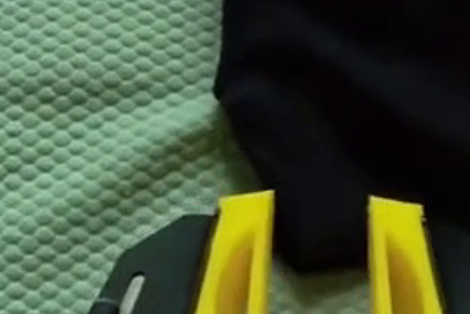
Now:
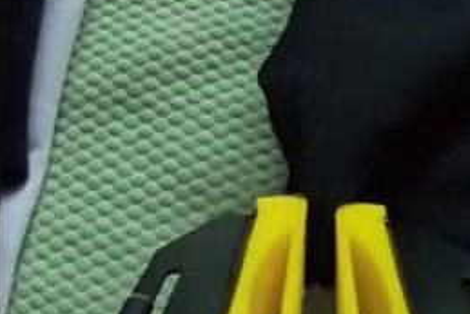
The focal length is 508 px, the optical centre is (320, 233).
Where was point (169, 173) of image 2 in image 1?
out of view
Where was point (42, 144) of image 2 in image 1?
out of view
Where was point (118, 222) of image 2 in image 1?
out of view
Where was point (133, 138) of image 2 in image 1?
out of view
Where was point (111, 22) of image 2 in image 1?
out of view
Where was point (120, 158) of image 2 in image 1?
out of view
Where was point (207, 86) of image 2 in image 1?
out of view
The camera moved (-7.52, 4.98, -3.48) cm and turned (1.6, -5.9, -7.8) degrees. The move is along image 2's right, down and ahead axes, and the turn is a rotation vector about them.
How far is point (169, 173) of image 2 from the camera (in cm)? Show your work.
In image 1: out of view, so can't triangulate
Depth ≈ 21.1 cm
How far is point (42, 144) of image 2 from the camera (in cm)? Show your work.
In image 1: out of view, so can't triangulate
Depth ≈ 20.0 cm
